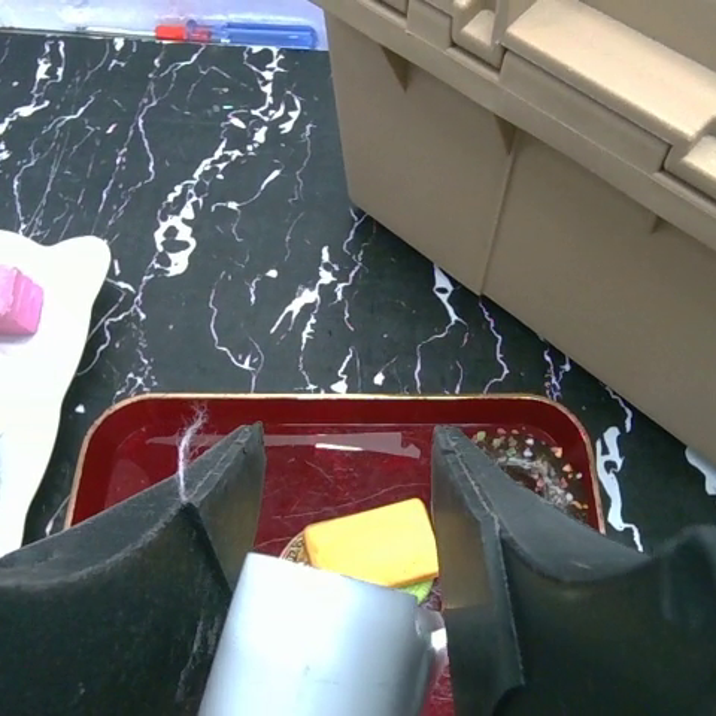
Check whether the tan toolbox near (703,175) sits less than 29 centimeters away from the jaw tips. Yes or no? yes
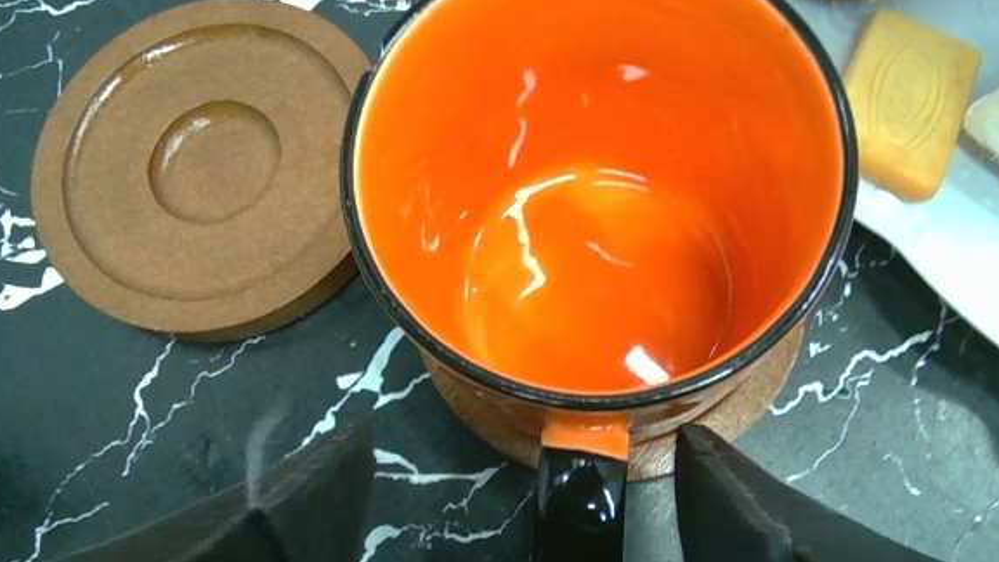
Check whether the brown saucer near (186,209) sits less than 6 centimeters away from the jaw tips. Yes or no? no
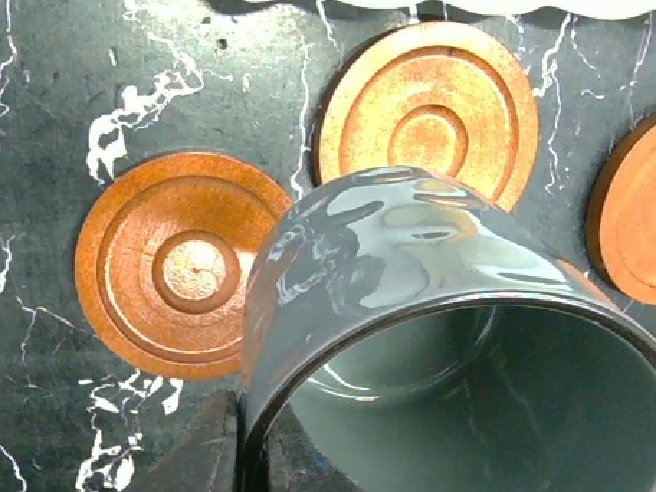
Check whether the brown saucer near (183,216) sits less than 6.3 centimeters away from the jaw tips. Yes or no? no
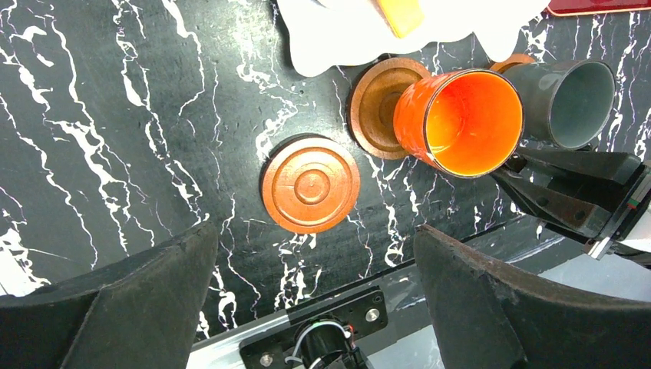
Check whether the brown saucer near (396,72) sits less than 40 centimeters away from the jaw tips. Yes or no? yes
